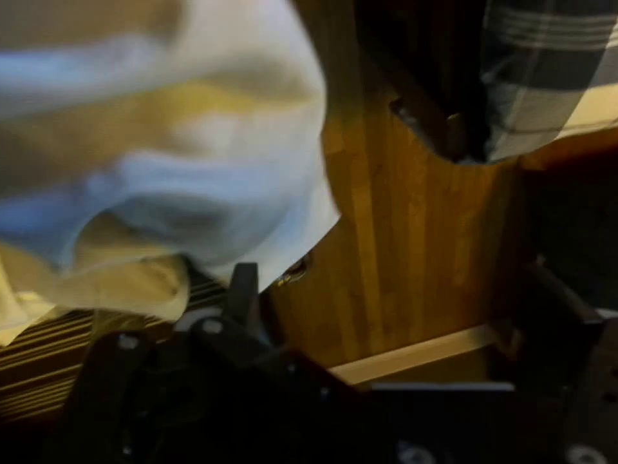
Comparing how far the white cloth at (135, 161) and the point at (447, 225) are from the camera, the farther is the point at (447, 225).
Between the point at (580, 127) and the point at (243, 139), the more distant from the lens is the point at (580, 127).
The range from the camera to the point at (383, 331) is 2.24 m.
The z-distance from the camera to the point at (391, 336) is 2.28 m.
